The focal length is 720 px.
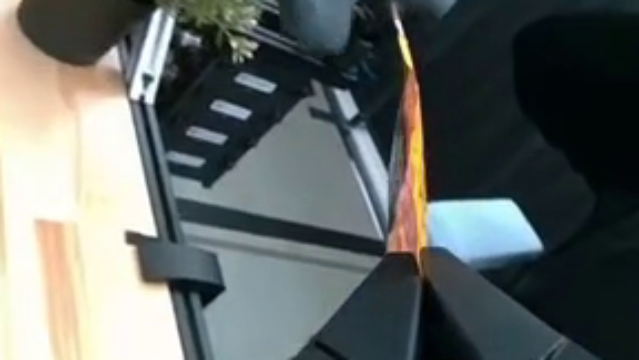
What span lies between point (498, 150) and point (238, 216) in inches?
33.78

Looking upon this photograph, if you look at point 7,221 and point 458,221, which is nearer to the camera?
point 7,221

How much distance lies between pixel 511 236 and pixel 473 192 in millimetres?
1302

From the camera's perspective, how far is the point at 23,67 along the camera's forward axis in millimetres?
476

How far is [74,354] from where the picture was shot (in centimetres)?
37.9

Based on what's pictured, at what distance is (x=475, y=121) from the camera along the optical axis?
229.6cm

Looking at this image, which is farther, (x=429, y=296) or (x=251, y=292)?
(x=251, y=292)

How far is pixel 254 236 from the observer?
74.32 inches

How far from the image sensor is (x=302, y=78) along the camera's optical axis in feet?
2.41

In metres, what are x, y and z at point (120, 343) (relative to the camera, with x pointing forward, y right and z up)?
(0.402, -0.108, -0.089)

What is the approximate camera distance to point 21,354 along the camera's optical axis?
360 mm

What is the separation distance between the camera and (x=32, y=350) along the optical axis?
0.36 m

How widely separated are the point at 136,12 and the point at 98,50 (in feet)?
0.16

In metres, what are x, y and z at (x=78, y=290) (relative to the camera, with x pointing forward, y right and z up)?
(0.405, -0.132, -0.060)

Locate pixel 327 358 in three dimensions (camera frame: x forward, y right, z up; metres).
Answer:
(0.071, 0.001, -0.017)

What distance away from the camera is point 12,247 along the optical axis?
0.39m

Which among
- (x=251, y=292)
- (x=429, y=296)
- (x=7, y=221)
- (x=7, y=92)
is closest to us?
(x=429, y=296)

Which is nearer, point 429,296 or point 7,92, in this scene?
point 429,296

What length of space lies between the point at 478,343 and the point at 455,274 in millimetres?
21

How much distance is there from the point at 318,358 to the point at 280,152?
217.9 centimetres

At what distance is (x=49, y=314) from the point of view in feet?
1.26

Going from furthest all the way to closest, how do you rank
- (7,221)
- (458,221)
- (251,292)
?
(251,292)
(458,221)
(7,221)

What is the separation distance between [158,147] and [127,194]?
0.191 ft
